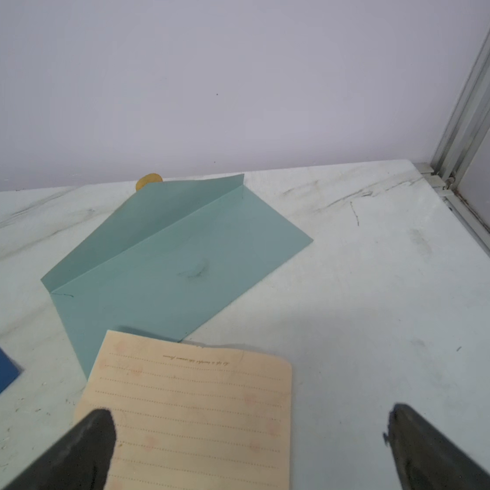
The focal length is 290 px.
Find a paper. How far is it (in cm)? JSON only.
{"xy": [192, 240], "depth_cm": 29.7}
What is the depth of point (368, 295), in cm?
25.3
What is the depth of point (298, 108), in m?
0.347
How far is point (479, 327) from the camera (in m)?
0.231
